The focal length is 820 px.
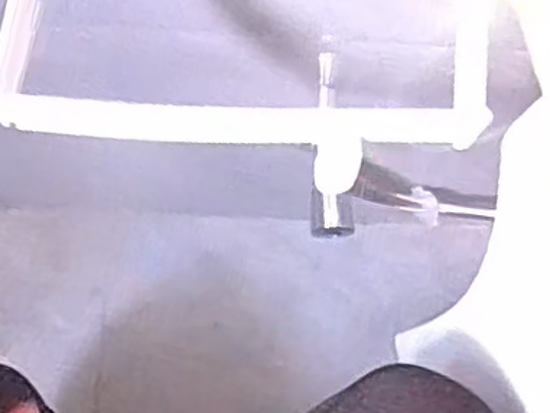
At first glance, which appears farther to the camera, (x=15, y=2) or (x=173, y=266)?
(x=173, y=266)

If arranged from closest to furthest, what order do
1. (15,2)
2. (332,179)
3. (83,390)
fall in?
(15,2) < (332,179) < (83,390)

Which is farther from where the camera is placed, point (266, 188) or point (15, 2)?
point (266, 188)

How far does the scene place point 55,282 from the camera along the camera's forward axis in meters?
0.838

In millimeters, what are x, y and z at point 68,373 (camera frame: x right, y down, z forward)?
(-208, 168, 822)

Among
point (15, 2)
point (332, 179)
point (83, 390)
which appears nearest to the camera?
point (15, 2)

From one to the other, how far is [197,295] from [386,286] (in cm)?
19.7

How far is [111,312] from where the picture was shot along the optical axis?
83.4cm

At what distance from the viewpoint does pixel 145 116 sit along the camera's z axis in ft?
1.024

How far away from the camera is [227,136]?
1.040ft

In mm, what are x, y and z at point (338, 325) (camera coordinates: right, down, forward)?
(64, 120, 847)

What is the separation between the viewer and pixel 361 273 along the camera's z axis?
0.855 meters

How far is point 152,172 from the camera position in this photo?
2.738ft

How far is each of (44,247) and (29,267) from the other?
2.6 centimetres

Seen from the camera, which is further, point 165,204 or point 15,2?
point 165,204

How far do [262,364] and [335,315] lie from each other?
90 mm

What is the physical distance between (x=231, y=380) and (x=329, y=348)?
105 mm

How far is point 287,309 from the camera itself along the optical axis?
2.789ft

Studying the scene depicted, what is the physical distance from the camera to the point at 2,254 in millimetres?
838

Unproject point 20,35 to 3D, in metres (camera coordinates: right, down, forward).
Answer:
(-0.100, -0.067, 0.312)

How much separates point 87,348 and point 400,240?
0.339 m

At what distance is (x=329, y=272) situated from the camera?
84.5 centimetres

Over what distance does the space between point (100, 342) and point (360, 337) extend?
266mm
